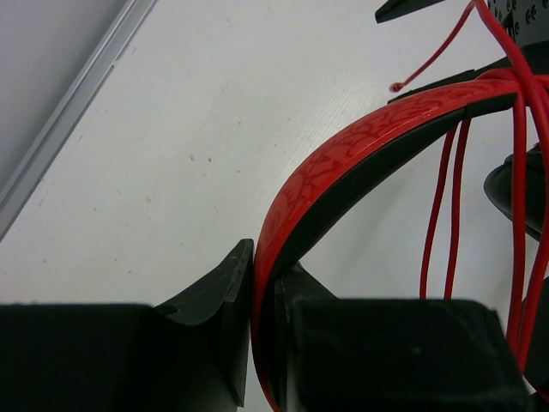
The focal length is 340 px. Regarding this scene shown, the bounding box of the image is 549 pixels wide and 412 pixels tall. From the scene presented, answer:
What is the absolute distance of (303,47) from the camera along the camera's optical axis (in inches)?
19.85

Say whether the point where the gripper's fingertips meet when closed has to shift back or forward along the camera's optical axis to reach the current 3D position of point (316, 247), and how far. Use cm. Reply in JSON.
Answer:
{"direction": "forward", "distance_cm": 32.9}

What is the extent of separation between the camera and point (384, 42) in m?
0.500

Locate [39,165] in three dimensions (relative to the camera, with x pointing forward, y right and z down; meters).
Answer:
(0.514, -0.369, -0.070)

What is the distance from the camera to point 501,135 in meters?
0.481

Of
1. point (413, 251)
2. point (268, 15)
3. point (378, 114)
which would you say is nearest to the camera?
point (378, 114)

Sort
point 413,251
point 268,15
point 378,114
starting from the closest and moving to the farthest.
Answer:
point 378,114 → point 413,251 → point 268,15

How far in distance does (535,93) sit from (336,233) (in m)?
0.393

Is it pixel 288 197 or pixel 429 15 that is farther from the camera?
pixel 429 15

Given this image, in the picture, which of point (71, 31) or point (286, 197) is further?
point (71, 31)

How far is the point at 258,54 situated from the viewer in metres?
0.506

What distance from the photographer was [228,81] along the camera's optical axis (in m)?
0.504

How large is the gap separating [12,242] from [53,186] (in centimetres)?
10.2

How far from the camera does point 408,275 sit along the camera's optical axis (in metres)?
0.470

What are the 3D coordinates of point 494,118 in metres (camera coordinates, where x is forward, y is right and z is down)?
(0.484, 0.318, -0.134)

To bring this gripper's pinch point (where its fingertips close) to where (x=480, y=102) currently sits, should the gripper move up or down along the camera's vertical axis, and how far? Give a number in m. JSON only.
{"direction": "up", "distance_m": 0.046}

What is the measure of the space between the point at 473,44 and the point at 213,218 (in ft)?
1.527

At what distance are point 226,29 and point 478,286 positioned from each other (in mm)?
528

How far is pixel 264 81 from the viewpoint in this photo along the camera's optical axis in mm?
502

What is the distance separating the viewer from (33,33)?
1.494ft

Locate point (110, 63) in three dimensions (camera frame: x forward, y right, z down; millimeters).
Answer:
(521, -262, -230)

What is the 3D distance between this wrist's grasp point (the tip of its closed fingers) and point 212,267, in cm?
34.9

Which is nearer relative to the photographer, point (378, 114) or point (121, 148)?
point (378, 114)

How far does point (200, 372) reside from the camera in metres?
0.057

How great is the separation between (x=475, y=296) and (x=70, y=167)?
2.028 feet

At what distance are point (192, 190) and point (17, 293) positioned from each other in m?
0.299

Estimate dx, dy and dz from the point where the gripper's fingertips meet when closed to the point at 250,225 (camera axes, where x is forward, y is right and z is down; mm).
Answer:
(335, -31, 5)
